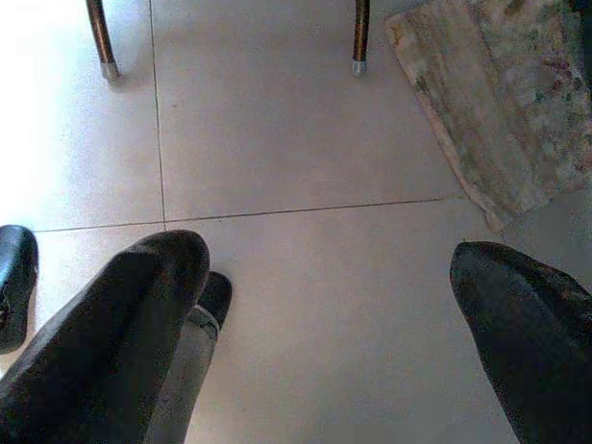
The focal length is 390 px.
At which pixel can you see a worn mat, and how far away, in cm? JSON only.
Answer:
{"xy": [504, 100], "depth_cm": 68.0}

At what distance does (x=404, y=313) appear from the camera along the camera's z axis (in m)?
0.630

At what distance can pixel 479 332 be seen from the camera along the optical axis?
3.51 inches

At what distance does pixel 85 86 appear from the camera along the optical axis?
0.614 meters

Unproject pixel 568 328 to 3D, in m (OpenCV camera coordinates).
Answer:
(0.043, 0.017, 0.062)

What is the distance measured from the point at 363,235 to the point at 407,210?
3.43 inches

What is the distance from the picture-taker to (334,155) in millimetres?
645

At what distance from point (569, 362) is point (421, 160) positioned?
25.11 inches

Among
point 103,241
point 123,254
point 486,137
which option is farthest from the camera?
point 486,137

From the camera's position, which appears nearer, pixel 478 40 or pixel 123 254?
pixel 123 254

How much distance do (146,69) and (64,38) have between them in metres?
0.138

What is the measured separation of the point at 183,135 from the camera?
2.034ft

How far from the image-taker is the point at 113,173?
1.983ft

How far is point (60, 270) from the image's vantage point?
1.925ft

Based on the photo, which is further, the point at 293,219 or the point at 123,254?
the point at 293,219

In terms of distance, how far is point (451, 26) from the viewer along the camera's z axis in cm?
67.9

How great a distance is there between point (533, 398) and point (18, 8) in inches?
32.30

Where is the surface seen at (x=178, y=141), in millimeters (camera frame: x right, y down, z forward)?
(-188, -128, 619)
